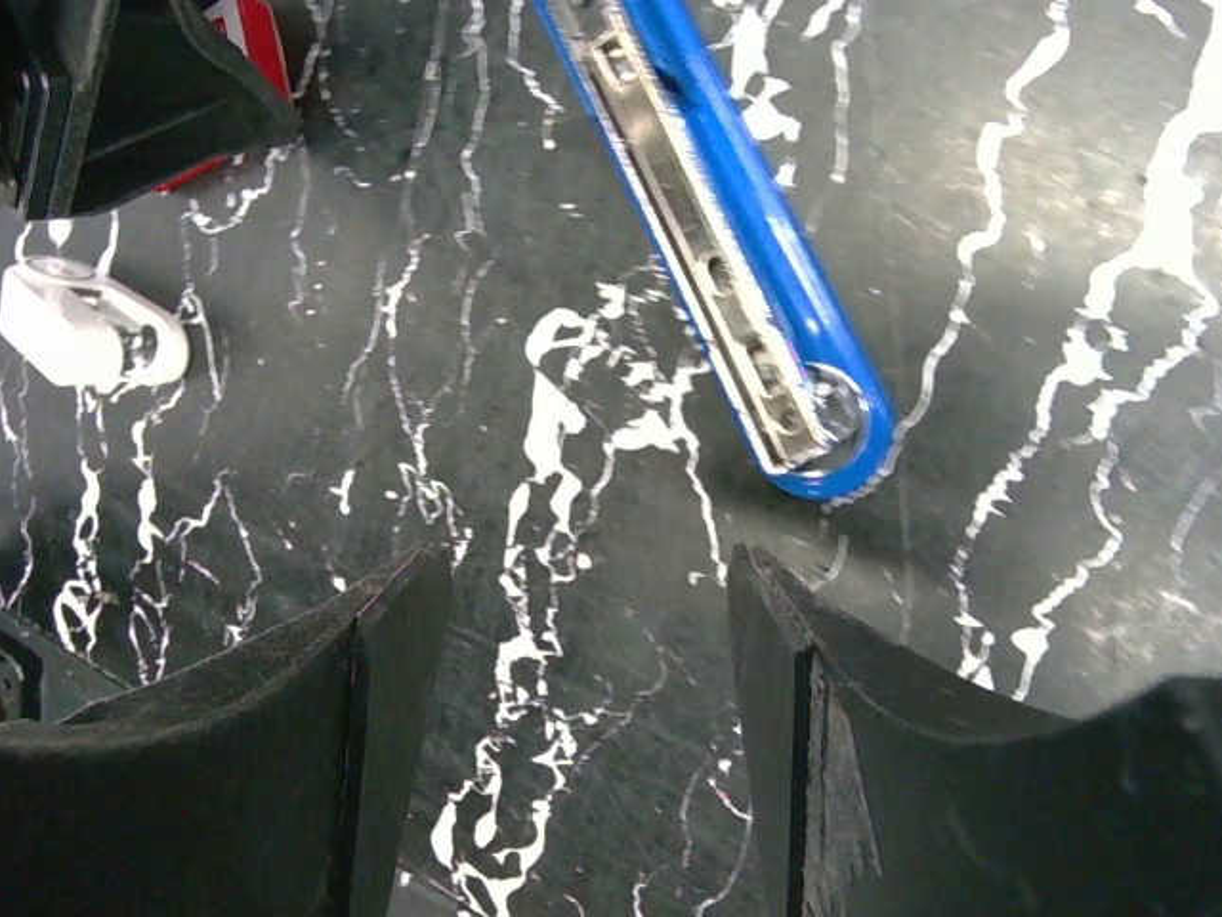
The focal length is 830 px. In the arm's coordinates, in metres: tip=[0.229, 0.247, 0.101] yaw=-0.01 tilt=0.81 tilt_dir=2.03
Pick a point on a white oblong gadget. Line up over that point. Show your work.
White oblong gadget: pixel (86, 329)
Where the gripper would land: (728, 481)
Error right in the image ≈ -0.210 m
Error up in the image ≈ 0.041 m
Image right, in the arm's axes = (cos(yaw), sin(yaw)) = (cos(-0.01), sin(-0.01)) = (1.000, -0.010)
Image up, in the arm's axes = (-sin(yaw), cos(yaw)) = (0.010, 1.000)
Move = error right × image right + error up × image up = -0.210 × (1.000, -0.010) + 0.041 × (0.010, 1.000) = (-0.210, 0.043) m
Target = tip + move = (0.229, 0.247) + (-0.210, 0.043) = (0.019, 0.290) m
Length of the move = √((-0.210)² + 0.043²) = 0.214 m
Already lined up (within 0.02 m)? 0.214 ≥ 0.02, so no
